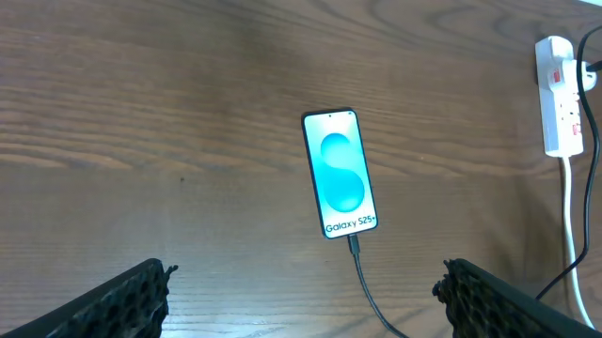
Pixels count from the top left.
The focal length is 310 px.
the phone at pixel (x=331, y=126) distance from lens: 39.1 cm
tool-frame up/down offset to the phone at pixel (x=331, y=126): 5.1 cm down
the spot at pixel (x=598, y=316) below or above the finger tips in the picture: below
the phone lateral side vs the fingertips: right
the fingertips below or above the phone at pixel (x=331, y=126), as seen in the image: below
